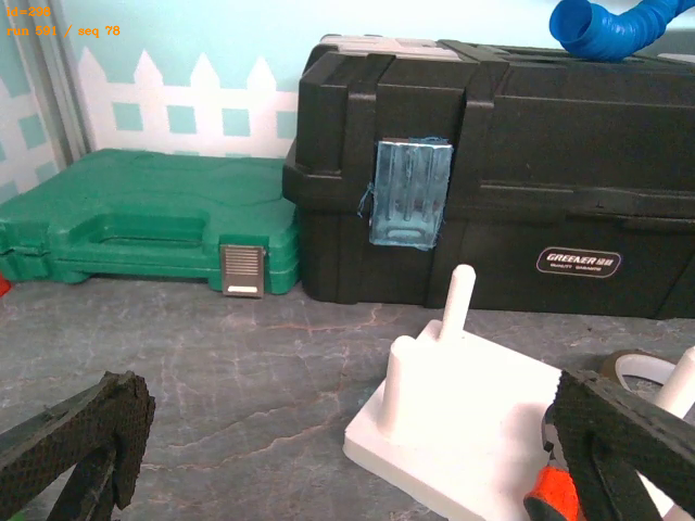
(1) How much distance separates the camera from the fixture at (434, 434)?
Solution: 22.4 cm
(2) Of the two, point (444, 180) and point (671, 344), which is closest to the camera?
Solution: point (444, 180)
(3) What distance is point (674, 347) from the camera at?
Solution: 31.6 cm
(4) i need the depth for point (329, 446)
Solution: 23.3 cm
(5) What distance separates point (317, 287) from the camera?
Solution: 33.5 cm
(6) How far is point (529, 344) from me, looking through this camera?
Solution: 31.3 cm
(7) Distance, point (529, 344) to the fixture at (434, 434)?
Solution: 12.9 cm
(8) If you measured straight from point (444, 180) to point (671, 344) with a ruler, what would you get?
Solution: 22.2 cm
